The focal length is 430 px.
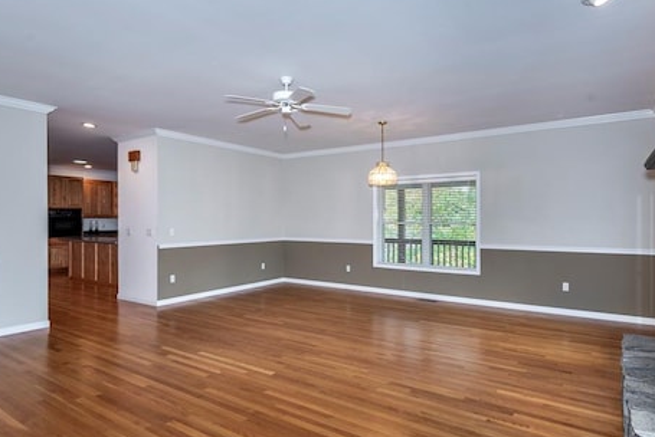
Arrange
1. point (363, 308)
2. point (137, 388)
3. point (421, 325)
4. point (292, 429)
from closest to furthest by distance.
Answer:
point (292, 429) → point (137, 388) → point (421, 325) → point (363, 308)

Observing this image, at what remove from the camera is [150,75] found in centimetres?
382

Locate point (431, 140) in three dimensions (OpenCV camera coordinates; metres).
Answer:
(1.62, -1.23, 6.78)

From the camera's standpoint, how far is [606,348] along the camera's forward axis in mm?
4328

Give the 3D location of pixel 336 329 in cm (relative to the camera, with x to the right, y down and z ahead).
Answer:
(10, 132, 509)

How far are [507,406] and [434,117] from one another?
3534 mm

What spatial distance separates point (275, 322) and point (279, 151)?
3742mm

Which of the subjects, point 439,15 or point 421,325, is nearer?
point 439,15

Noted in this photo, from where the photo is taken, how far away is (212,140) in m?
6.94

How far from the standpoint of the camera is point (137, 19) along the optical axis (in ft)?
9.04

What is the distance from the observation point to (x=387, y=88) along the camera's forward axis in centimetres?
423

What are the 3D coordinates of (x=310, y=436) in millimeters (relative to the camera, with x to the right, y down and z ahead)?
(-106, 1326, 2607)

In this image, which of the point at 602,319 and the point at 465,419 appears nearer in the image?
the point at 465,419

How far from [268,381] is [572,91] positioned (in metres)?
4.03

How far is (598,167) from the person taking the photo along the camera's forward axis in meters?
5.51

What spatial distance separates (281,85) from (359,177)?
3.74 meters

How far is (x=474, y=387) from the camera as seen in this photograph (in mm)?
3383

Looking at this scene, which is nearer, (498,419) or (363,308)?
(498,419)

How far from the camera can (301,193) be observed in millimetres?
8322

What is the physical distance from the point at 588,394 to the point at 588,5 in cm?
270

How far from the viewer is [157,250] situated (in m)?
6.25

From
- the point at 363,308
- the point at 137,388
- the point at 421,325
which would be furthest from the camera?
the point at 363,308

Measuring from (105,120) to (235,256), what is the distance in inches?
119
